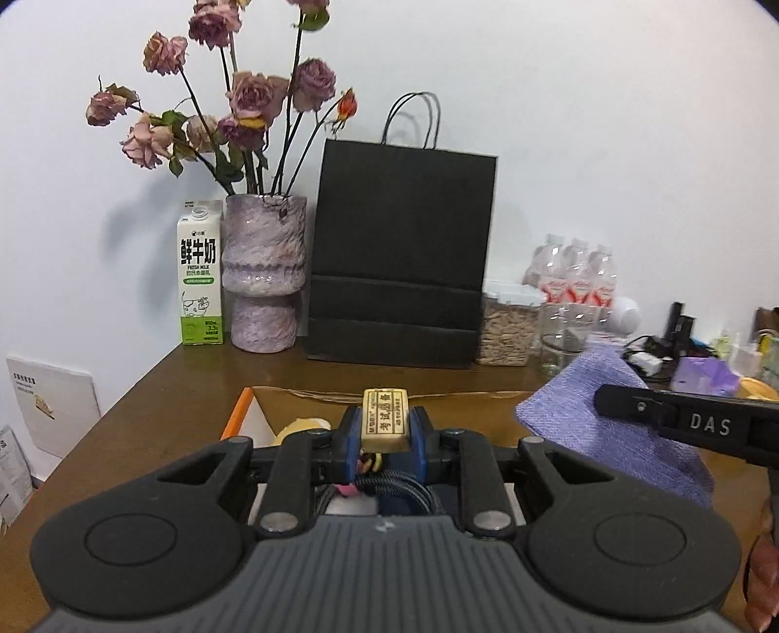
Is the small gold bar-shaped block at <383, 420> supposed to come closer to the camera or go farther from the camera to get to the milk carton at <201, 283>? farther
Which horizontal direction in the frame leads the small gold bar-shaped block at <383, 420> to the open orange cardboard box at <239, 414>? left
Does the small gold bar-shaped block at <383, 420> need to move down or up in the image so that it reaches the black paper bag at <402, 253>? up
